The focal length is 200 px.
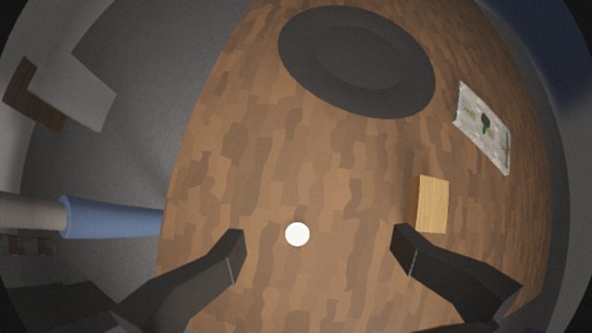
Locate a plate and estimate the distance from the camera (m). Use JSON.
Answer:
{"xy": [357, 62], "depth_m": 0.260}

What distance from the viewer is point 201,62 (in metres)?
1.019

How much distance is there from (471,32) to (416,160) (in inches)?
22.78

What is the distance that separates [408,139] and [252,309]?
0.961 feet

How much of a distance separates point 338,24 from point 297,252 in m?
0.368

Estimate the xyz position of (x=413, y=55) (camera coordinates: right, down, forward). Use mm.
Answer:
(207, -194, 262)

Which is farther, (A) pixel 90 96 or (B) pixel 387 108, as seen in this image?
(A) pixel 90 96

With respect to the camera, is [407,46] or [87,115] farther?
[87,115]

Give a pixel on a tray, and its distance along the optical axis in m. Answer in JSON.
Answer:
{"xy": [474, 122], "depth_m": 0.243}

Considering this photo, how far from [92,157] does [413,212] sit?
5.692ft

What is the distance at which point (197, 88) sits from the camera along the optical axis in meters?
0.967

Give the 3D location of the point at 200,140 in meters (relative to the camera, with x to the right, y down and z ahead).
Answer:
(-0.124, -0.034, 0.232)

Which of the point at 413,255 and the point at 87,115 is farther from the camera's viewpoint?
the point at 87,115

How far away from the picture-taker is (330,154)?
0.228m

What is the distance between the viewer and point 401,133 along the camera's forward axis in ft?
0.775

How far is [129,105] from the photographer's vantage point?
955 mm

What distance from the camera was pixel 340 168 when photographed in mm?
224

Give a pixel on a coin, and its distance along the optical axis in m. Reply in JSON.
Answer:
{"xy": [297, 234], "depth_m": 0.204}

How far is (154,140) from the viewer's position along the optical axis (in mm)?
890

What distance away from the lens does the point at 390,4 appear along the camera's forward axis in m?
0.326

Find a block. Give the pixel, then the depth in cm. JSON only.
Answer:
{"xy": [426, 203], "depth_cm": 18.3}
